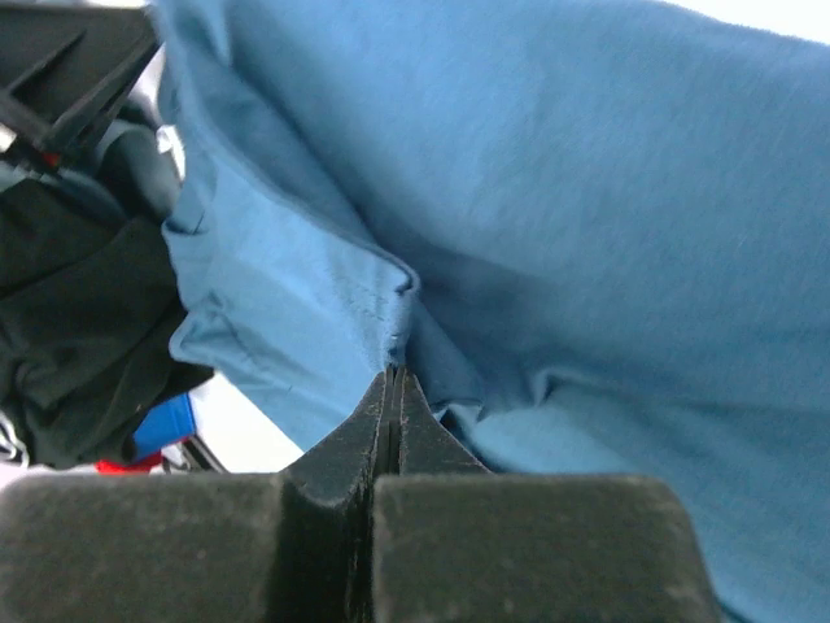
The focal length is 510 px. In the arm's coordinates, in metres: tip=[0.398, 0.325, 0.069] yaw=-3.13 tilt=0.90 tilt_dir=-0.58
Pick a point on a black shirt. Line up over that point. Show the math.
Black shirt: at (64, 338)
Going straight down, the gripper lands at: (488, 335)
Gap right in the picture ≈ -0.288 m
Gap up in the picture ≈ -0.072 m
Picture right, in the arm's axes = (cos(yaw), sin(yaw)) = (cos(-3.13), sin(-3.13)) = (-1.000, -0.012)
Picture up, in the arm's axes = (-sin(yaw), cos(yaw)) = (0.012, -1.000)
Move = gap right · picture right + gap up · picture up = -0.288 · (-1.000, -0.012) + (-0.072) · (0.012, -1.000) = (0.287, 0.075) m
Goal = tip + move = (0.398, 0.325) + (0.287, 0.075) = (0.685, 0.400) m
Distance to move = √(0.287² + 0.075²) = 0.297 m
Lined up before moving (within 0.02 m)? 0.297 ≥ 0.02, so no
